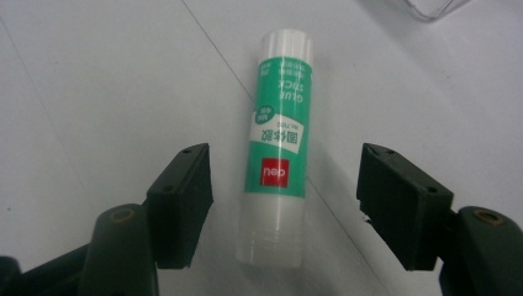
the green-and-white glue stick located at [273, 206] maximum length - 94 mm
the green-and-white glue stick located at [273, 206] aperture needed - 22 mm
